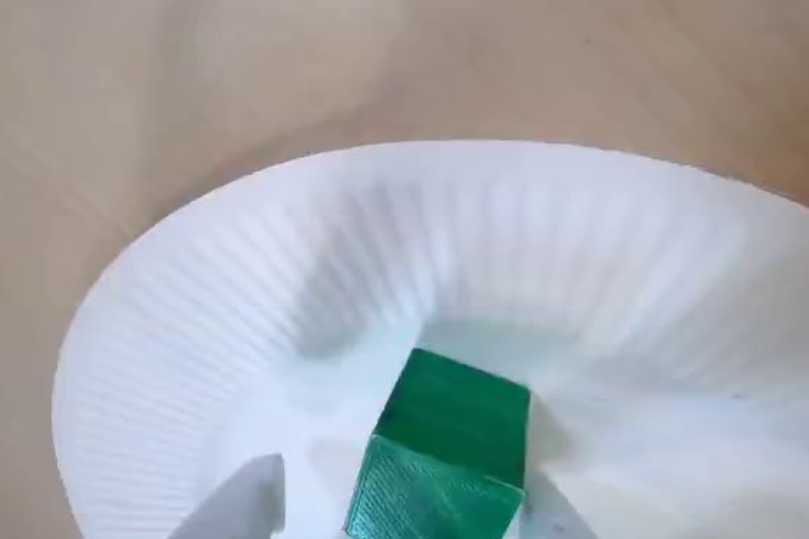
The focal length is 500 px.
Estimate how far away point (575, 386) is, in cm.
8.7
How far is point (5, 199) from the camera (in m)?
0.10
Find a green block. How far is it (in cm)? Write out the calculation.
Position in the image: (439, 490)
Endpoints: (372, 437), (523, 495)
Apparent size = √((523 − 372)² + (495 − 437)²) = 162 px
Actual size ≈ 2.4 cm
Depth = focal length × actual size / apparent size = 500 × 2.4 / 162 = 7.4 cm
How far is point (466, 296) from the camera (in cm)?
8.2
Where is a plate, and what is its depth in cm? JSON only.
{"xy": [684, 317], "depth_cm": 7.5}
